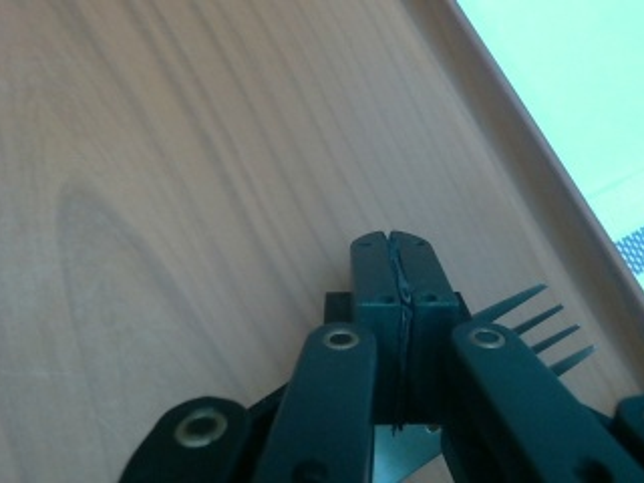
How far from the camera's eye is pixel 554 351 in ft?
0.374

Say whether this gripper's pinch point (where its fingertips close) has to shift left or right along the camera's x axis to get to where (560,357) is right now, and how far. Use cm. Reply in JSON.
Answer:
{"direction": "right", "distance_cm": 4.8}

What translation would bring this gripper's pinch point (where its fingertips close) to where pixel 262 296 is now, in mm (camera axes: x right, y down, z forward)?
(-31, 8, 1)

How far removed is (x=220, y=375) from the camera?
10.7 centimetres

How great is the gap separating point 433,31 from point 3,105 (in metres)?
0.124

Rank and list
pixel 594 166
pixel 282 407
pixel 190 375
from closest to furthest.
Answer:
1. pixel 282 407
2. pixel 190 375
3. pixel 594 166

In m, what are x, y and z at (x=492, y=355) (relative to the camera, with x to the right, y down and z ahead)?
(0.025, 0.017, 0.064)

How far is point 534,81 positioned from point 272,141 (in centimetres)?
9.0

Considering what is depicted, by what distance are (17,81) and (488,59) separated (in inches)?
5.20

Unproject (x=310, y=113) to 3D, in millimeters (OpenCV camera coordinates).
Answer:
(-3, -37, 128)

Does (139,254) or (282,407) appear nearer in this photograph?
(282,407)

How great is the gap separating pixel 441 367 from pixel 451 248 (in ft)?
0.175

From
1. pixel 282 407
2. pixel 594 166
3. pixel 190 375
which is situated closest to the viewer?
pixel 282 407

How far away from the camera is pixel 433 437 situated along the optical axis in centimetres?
8.6

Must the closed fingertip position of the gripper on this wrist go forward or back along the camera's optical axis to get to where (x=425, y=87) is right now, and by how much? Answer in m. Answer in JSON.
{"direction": "forward", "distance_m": 0.022}

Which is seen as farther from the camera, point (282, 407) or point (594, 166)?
point (594, 166)

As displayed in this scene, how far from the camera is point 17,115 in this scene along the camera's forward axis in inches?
4.73

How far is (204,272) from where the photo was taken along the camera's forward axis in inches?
4.45

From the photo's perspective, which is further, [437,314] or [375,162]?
[375,162]

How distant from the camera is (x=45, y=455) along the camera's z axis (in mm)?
99

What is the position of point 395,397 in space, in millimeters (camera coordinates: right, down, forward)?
(13, 27, 76)

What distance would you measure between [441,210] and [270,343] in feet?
0.195

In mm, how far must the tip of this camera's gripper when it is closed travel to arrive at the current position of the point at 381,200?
21

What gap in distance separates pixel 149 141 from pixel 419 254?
0.080 m

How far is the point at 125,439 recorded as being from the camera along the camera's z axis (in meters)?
0.101

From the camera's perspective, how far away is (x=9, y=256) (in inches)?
4.33

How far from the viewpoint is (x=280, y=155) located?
124 millimetres
